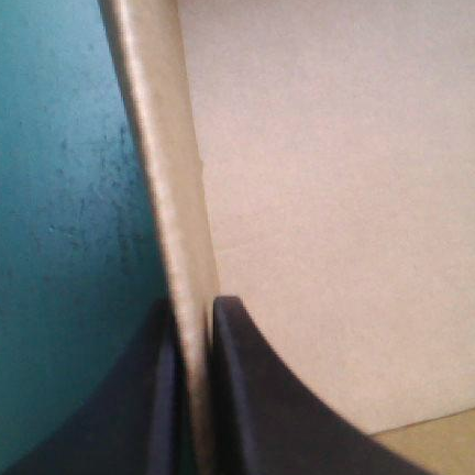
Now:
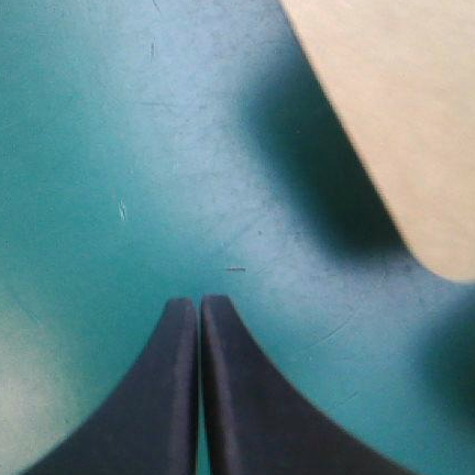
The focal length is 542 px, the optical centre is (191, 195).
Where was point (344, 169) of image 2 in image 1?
out of view
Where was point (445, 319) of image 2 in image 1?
out of view
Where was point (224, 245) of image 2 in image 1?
out of view
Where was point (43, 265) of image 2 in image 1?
out of view
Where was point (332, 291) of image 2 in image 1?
out of view
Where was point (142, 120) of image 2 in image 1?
out of view
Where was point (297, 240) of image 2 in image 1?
out of view
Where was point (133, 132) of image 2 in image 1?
out of view
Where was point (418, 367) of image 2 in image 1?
out of view
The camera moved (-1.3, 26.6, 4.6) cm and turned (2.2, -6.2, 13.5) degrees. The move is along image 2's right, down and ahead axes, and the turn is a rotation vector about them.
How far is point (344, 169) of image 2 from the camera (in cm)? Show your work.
In image 1: out of view, so can't triangulate
Depth ≈ 22.1 cm
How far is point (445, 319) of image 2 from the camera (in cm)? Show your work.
In image 1: out of view, so can't triangulate
Depth ≈ 21.2 cm
